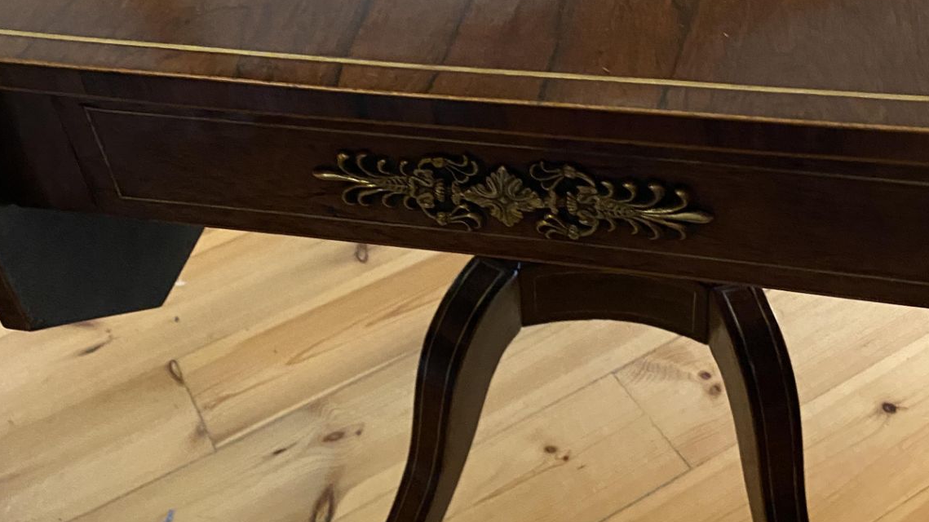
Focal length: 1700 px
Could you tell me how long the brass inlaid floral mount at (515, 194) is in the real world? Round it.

20 centimetres

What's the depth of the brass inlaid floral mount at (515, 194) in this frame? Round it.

84 centimetres

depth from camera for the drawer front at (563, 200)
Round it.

84 centimetres

